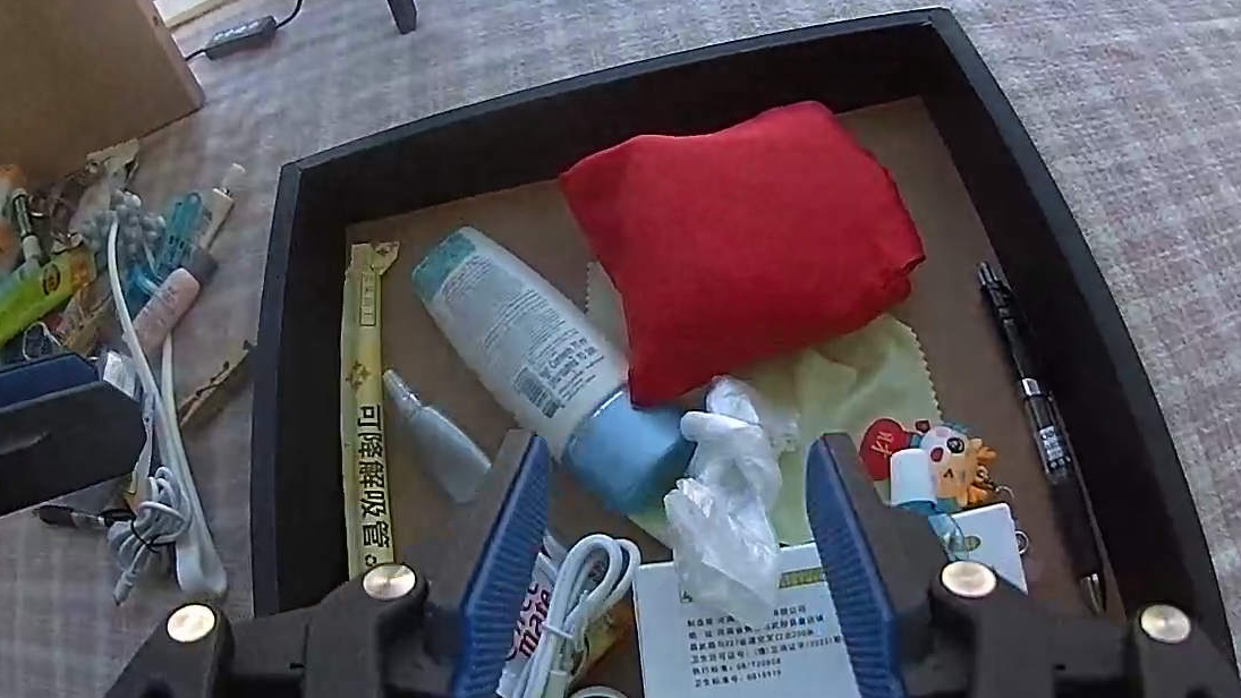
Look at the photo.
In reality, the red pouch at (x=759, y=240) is 11 cm wide.
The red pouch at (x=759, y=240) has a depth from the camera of 24 cm.
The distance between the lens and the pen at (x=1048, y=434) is 22 cm.
